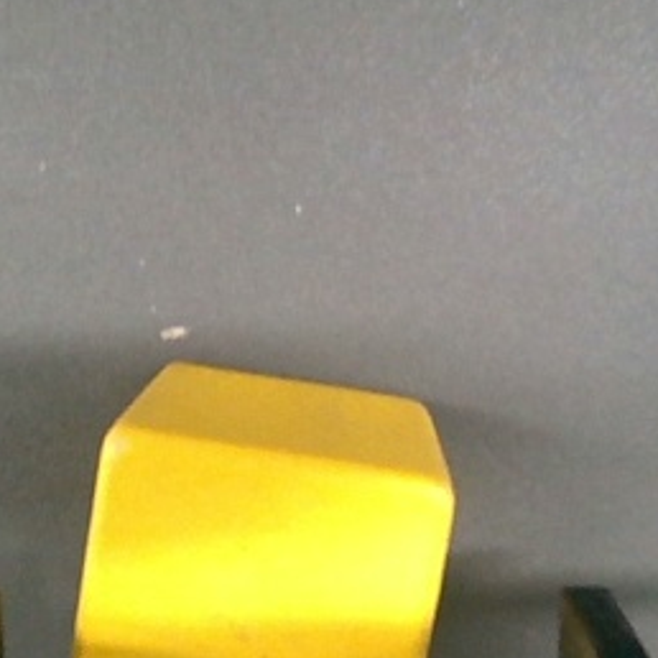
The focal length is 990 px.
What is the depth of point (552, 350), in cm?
18.3
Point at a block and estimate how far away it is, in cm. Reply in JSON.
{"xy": [271, 513], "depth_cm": 13.3}
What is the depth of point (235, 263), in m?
0.182
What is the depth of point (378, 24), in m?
0.178
